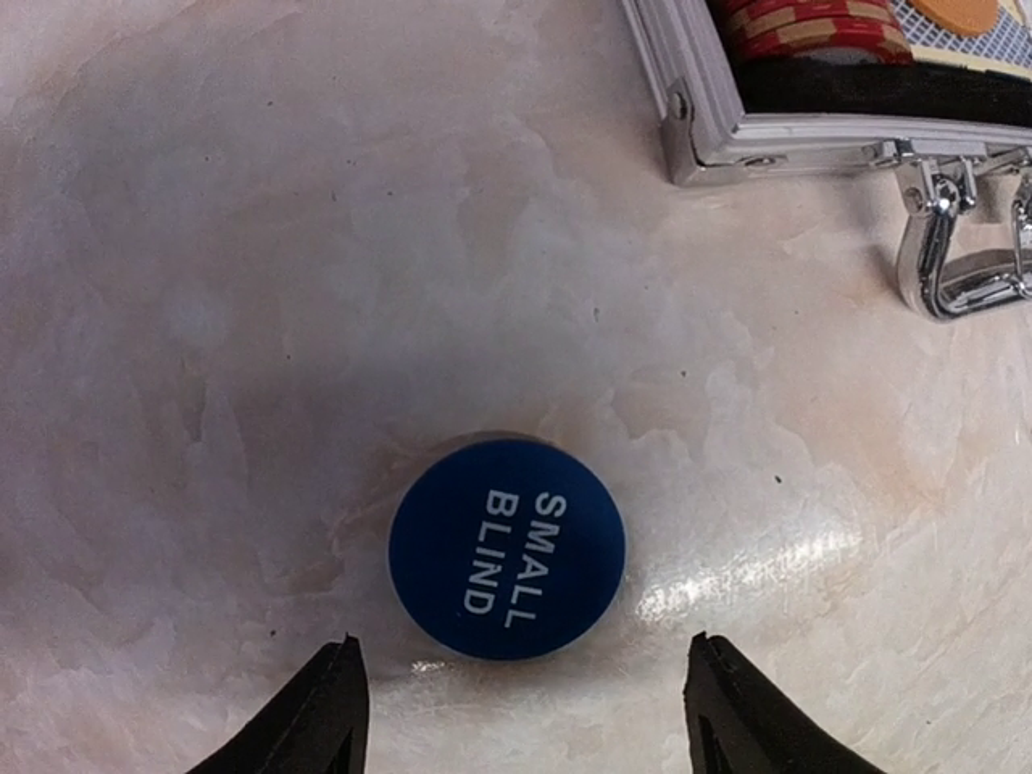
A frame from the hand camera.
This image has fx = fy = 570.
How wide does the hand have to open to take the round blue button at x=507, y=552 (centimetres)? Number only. 4.9
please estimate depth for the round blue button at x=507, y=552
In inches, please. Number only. 4.5
